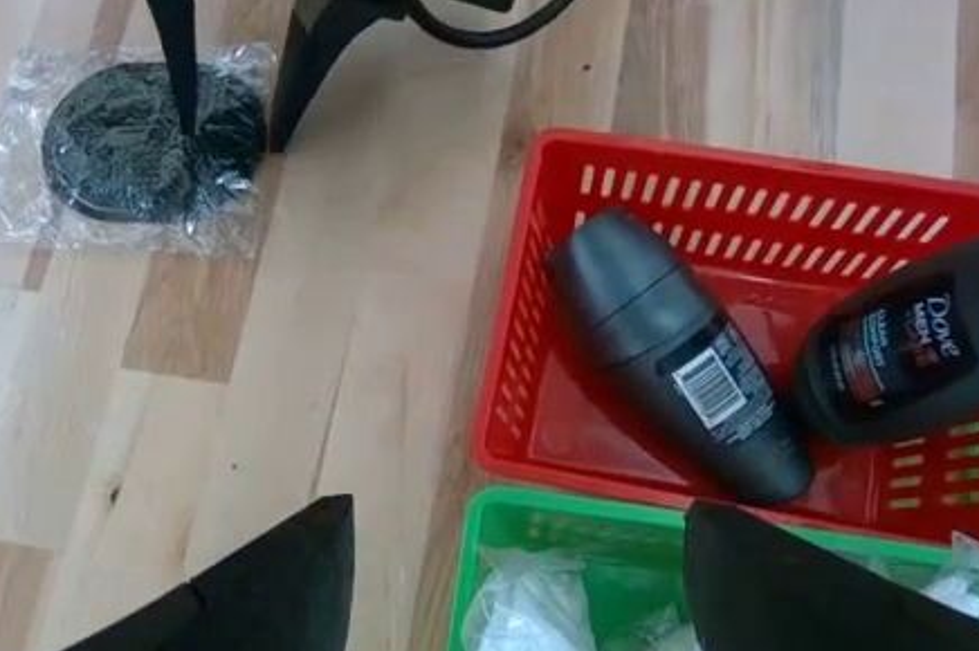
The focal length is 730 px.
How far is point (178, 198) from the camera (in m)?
0.297
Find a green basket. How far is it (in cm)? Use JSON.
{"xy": [620, 537], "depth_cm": 21.6}
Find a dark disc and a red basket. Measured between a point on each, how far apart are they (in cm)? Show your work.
Dark disc: at (138, 173), depth ≈ 29.8 cm
Red basket: at (791, 227), depth ≈ 24.6 cm
Offset in the image plane ≈ 24.7 cm
Depth offset = 29.8 - 24.6 = 5.2 cm
Distance = √(offset in the image plane² + depth offset²) = √(24.7² + 5.2²) = 25.2 cm
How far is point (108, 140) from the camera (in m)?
0.303
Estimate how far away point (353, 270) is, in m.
0.288
